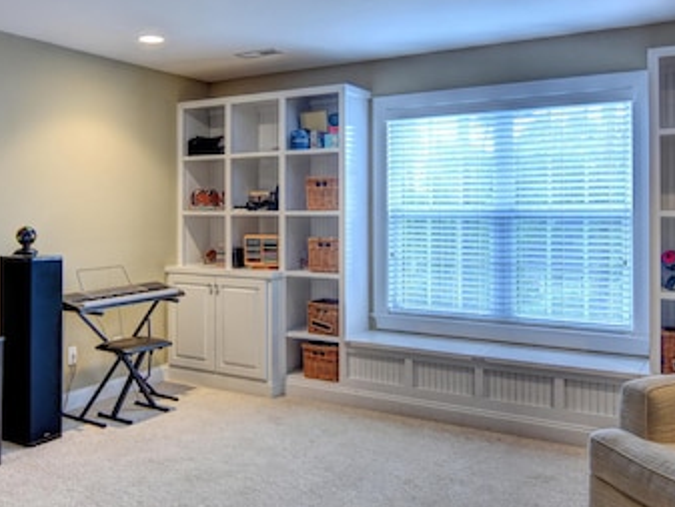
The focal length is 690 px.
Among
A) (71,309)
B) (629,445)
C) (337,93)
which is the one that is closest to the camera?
(629,445)

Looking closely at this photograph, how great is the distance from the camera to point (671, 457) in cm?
257

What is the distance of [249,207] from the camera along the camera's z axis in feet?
17.1

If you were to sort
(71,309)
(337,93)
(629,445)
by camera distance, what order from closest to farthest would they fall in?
(629,445) < (71,309) < (337,93)

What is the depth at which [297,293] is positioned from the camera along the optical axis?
5227 mm

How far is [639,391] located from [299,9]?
2.42 meters

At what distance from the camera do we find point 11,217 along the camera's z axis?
13.4 feet

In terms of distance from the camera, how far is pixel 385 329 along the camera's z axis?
512 centimetres

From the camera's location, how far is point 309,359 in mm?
4972

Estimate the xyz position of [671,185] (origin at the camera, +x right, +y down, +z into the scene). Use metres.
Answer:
(1.92, -0.40, 4.15)

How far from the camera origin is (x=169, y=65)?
4.96 metres

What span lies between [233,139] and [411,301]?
5.92 ft

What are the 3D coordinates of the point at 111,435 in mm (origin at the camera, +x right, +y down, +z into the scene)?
(-1328, 1058, 4019)

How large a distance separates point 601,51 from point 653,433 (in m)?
2.46

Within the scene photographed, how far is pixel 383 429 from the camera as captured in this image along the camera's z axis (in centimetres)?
430

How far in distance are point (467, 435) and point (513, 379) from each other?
1.43ft

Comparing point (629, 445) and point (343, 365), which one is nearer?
point (629, 445)

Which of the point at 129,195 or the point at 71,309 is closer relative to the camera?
the point at 71,309

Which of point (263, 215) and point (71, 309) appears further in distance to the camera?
point (263, 215)

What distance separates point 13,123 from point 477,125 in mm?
3025

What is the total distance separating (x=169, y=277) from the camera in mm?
5265

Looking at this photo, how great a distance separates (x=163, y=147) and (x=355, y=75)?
1.59 metres

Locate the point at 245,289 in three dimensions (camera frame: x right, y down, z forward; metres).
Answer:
(-0.67, 0.25, 4.95)
